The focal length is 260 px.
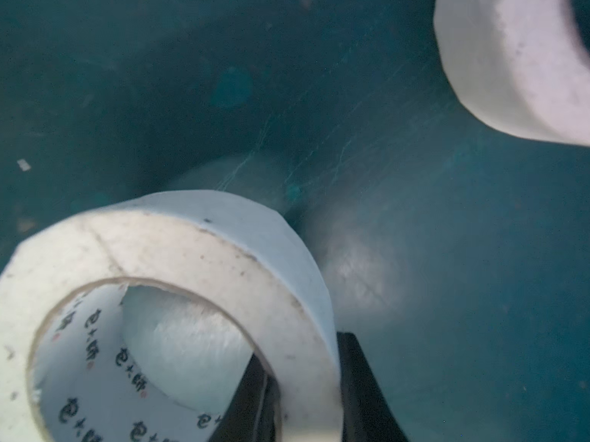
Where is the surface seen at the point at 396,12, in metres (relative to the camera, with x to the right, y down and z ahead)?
(0.042, -0.081, 0.104)

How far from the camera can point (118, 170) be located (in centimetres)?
12.4

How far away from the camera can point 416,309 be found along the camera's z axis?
151 mm

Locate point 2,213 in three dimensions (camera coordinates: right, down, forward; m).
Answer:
(-0.150, -0.004, 0.130)

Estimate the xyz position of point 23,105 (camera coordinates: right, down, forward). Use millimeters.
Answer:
(-124, -49, 114)

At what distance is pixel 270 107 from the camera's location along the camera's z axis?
0.116 metres

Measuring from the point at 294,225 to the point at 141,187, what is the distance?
78 mm

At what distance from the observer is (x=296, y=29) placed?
0.348 feet

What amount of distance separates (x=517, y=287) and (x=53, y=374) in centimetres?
21.1

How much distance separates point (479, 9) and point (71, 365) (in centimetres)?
17.0

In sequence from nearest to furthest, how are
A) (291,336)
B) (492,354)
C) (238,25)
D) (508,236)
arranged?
(291,336) → (238,25) → (508,236) → (492,354)

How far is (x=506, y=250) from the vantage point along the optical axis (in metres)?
0.139

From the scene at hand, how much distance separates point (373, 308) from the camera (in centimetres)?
15.1

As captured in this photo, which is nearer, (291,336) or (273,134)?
(291,336)

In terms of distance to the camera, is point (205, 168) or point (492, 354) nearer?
point (205, 168)

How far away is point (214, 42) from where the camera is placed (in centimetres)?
10.7

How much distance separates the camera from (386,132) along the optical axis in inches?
4.71

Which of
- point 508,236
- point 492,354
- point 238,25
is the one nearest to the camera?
point 238,25

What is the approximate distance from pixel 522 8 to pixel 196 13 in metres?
0.114

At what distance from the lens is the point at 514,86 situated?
8.3 cm

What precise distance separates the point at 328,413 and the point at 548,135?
116 mm

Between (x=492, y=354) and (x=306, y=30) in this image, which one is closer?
(x=306, y=30)

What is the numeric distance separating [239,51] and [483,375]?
0.225 metres
